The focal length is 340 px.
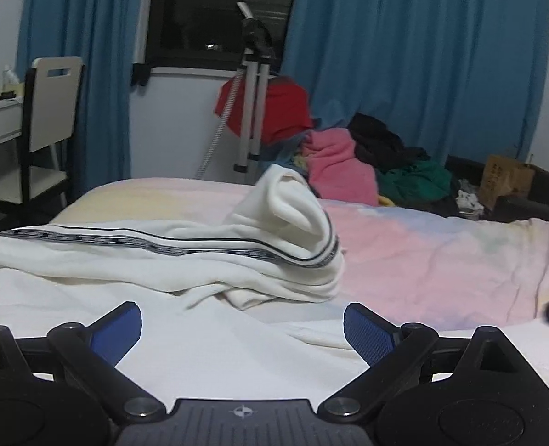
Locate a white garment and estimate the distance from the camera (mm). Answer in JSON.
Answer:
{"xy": [158, 268], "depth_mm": 428}

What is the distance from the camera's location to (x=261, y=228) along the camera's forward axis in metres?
0.479

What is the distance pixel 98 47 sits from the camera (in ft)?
5.008

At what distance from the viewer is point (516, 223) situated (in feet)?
2.866

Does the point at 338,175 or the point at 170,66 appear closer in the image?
the point at 338,175

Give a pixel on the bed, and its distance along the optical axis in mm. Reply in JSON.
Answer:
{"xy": [447, 254], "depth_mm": 664}

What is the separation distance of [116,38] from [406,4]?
5.320ft

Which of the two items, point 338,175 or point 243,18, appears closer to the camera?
point 243,18

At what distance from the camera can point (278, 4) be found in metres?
1.651

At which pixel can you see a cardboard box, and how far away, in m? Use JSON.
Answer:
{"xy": [502, 176], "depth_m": 1.633}

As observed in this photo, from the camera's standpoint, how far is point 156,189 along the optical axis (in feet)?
2.241

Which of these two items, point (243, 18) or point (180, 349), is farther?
point (243, 18)

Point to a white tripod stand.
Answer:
(254, 107)

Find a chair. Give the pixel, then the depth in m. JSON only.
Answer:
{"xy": [52, 121], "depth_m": 1.145}

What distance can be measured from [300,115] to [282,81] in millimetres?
171

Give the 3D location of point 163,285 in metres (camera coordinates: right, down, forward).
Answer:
(-0.143, 0.081, 0.425)

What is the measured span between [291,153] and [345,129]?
0.343 meters

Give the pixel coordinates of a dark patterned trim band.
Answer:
(195,248)

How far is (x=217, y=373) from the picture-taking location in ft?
1.056

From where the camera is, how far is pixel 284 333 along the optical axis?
362 millimetres

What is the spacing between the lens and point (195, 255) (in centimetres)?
45.5

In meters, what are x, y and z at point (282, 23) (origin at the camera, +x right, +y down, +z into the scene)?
(0.068, -1.114, 1.692)

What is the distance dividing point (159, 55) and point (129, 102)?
34.2cm
